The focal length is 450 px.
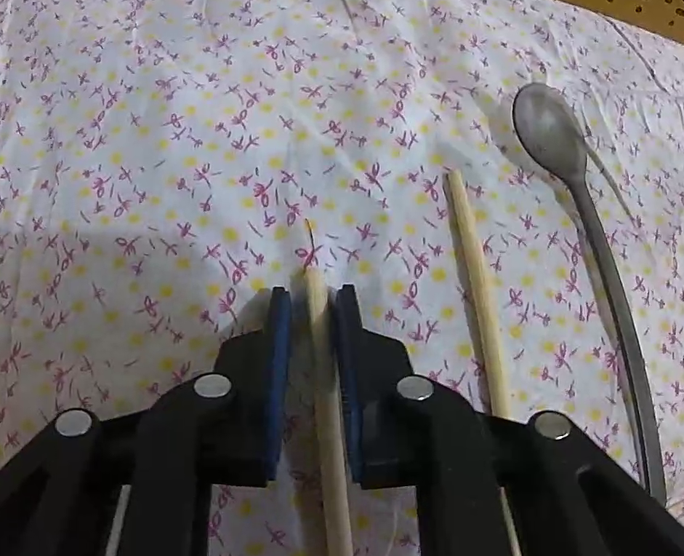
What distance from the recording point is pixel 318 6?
175mm

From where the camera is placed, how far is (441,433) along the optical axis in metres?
0.072

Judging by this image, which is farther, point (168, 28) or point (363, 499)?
point (168, 28)

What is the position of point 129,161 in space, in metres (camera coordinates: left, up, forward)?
(0.074, 0.038, 0.140)

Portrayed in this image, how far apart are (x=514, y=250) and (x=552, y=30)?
0.434 feet

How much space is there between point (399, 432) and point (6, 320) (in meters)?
0.123

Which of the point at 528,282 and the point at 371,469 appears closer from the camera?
the point at 371,469

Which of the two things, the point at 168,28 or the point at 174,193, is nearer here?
the point at 174,193

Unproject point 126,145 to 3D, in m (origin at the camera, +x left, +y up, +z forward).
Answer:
(0.077, 0.045, 0.142)

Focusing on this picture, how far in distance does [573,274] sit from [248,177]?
11.5 cm

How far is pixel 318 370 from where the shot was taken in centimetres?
12.2

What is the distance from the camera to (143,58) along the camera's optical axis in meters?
0.156

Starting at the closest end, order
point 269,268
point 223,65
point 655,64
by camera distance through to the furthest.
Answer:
1. point 269,268
2. point 223,65
3. point 655,64

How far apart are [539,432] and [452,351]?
0.188ft

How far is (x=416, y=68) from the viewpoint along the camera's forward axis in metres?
0.165

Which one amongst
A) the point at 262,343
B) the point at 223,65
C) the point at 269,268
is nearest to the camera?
the point at 262,343

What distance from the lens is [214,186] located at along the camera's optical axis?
14.0 cm

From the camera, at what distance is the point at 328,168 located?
14.6cm

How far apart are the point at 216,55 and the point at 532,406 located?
171mm

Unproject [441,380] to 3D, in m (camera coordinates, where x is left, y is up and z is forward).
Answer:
(-0.029, -0.030, 0.126)

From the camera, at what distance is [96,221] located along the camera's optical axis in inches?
5.16

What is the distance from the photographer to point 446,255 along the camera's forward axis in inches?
5.50

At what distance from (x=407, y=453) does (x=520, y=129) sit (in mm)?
128
